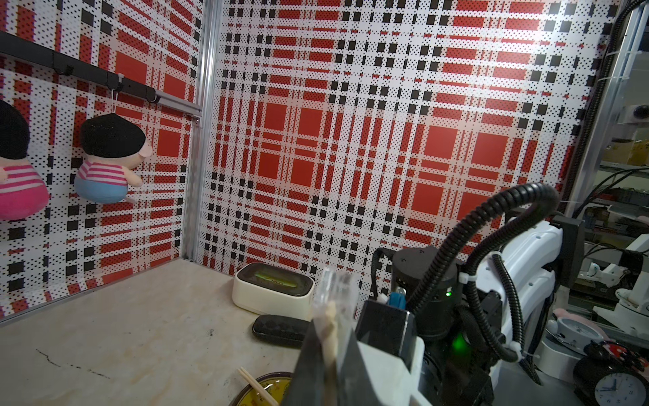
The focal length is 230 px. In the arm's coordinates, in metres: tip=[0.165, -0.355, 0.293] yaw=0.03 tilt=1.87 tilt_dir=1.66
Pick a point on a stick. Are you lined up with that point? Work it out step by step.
Stick: at (244, 373)
Spot straight below the gripper: below the image
Offset right in the image: about -0.088 m
Offset up in the image: about 0.242 m
Image right, in the arm's axes = (cos(yaw), sin(yaw)) = (cos(0.03), sin(0.03)) = (1.000, 0.030)
Image up, in the arm's axes = (-sin(yaw), cos(yaw)) = (-0.030, 1.000)
Move = offset right * image right + offset up * image up = -0.088 * (1.000, 0.030) + 0.242 * (-0.030, 1.000) = (-0.095, 0.239) m
Goal = tip + move = (0.165, -0.355) + (-0.095, 0.239) = (0.070, -0.116) m
Length of the move = sqrt((-0.095)^2 + 0.239^2) = 0.257 m
Lined up (within 0.02 m)? 0.257 >= 0.02, so no
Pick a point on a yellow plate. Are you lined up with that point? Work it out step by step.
Yellow plate: at (275, 381)
Spot straight below the gripper: below the image
Offset right in the image: about -0.035 m
Offset up in the image: about 0.247 m
Image right, in the arm's axes = (cos(yaw), sin(yaw)) = (cos(0.03), sin(0.03)) = (1.000, 0.030)
Image up, in the arm's axes = (-sin(yaw), cos(yaw)) = (-0.030, 1.000)
Move = offset right * image right + offset up * image up = -0.035 * (1.000, 0.030) + 0.247 * (-0.030, 1.000) = (-0.042, 0.246) m
Goal = tip + move = (0.165, -0.355) + (-0.042, 0.246) = (0.123, -0.109) m
Length of the move = sqrt((-0.042)^2 + 0.246^2) = 0.250 m
Lined up (within 0.02 m)? 0.250 >= 0.02, so no
